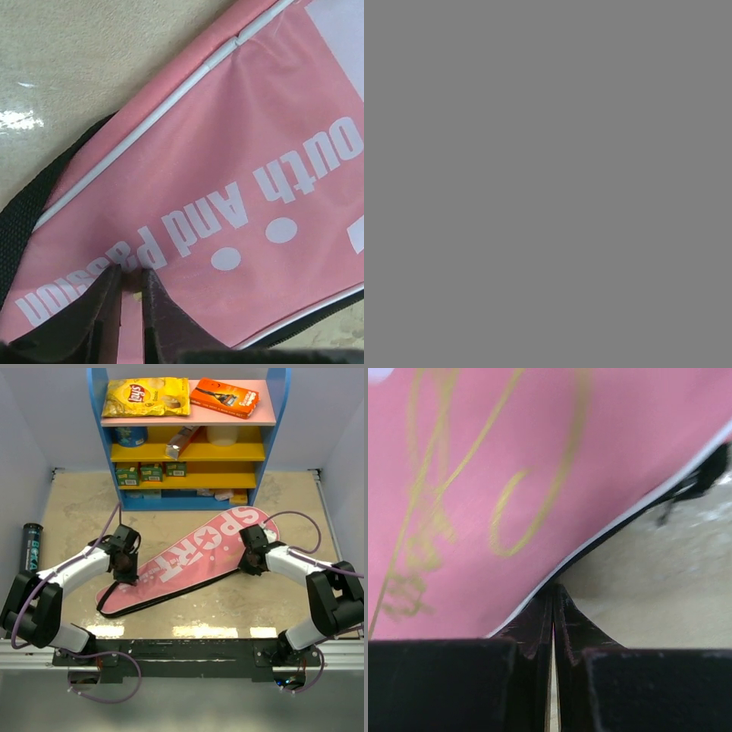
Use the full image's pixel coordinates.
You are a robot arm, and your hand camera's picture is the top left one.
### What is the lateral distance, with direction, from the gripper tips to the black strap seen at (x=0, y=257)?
About 53 mm left.

